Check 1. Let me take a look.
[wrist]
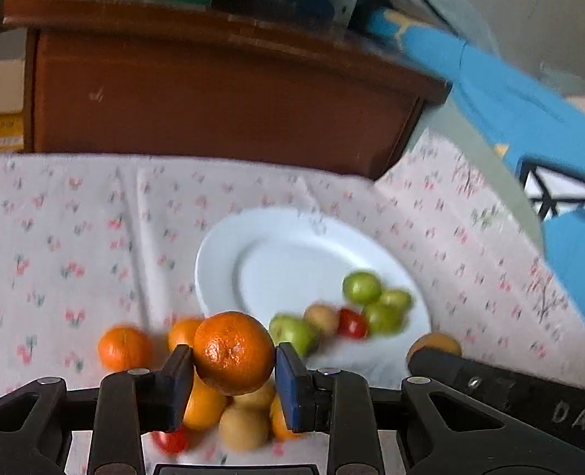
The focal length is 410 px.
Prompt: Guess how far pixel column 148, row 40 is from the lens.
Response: 12.8 inches

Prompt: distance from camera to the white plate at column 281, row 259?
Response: 14.0 inches

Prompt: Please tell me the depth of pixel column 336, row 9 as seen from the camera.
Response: 21.7 inches

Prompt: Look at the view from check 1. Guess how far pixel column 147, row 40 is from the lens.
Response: 12.8 inches

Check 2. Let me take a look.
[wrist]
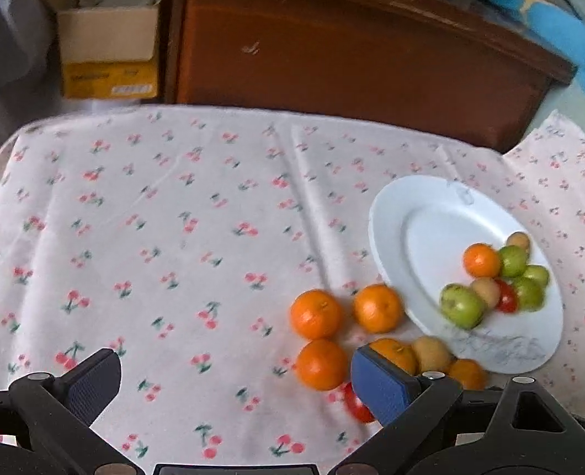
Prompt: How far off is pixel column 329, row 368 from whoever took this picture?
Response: 8.4 inches

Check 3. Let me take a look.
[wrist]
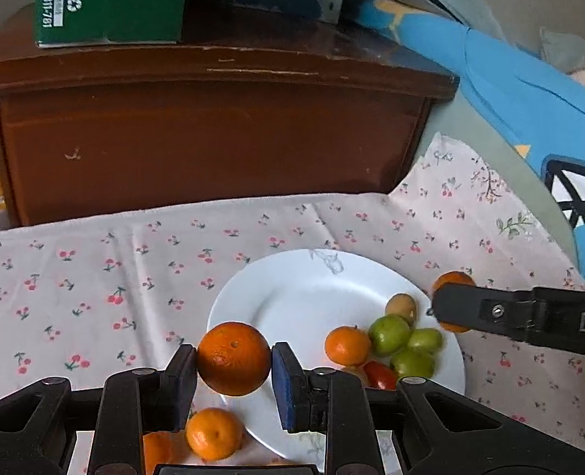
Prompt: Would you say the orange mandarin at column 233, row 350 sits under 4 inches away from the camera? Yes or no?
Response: No

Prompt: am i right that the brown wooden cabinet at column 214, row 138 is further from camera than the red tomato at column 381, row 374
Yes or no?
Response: Yes

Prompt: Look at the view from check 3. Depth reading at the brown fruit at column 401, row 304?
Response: 12.6 inches

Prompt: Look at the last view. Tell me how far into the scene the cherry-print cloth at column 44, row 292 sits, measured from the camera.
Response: 11.0 inches

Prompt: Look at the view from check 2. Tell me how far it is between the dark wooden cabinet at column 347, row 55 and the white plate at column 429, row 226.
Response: 7.0 inches

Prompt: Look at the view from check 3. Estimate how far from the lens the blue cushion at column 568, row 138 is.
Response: 12.1 inches

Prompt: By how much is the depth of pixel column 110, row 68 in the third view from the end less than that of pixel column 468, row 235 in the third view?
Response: 3.5 inches

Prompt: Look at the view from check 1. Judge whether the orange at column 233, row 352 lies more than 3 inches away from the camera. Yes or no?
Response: Yes

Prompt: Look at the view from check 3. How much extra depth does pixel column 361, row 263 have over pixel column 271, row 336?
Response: 2.8 inches

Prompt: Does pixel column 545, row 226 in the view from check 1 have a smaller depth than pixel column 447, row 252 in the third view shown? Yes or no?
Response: Yes

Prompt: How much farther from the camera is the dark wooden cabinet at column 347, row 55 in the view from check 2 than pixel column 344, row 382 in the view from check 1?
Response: 10.8 inches

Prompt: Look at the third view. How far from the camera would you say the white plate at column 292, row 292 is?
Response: 13.3 inches

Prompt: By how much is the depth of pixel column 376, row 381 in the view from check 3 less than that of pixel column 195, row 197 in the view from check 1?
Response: 4.5 inches

